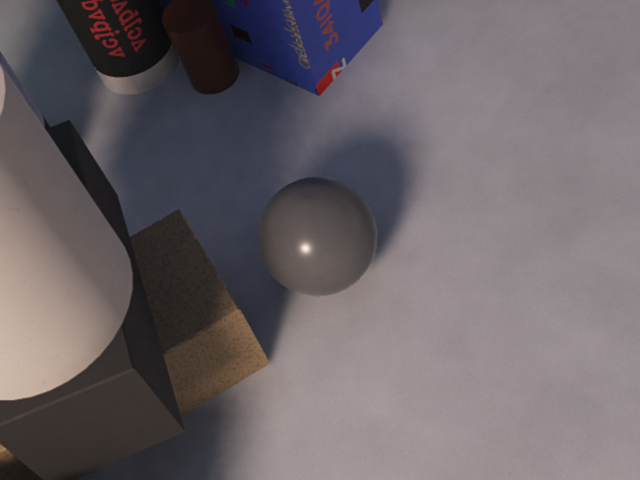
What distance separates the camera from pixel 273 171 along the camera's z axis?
0.549 meters

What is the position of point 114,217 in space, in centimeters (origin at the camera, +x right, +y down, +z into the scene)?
(-9.2, -1.0, 45.6)

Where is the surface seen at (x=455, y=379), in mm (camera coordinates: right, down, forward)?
(61, 63, 460)

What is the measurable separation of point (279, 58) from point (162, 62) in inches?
2.96

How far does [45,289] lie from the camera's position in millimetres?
335

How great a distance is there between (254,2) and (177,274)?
16.3 cm

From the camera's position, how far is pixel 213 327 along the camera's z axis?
0.441 metres

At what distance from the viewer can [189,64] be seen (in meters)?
0.572

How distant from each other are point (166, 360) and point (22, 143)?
15.6 cm

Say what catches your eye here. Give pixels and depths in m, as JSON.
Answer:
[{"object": "cylinder", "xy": [201, 45], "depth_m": 0.559}]

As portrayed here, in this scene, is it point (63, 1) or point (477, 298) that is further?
point (63, 1)

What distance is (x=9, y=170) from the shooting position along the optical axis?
30.4 cm

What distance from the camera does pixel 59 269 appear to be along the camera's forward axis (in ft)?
1.106

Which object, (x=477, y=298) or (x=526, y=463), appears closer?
(x=526, y=463)

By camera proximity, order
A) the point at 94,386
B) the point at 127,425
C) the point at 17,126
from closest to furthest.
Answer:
the point at 17,126, the point at 94,386, the point at 127,425

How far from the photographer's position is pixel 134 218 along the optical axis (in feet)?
1.810

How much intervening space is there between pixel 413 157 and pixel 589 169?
0.294 feet

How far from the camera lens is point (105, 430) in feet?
1.287
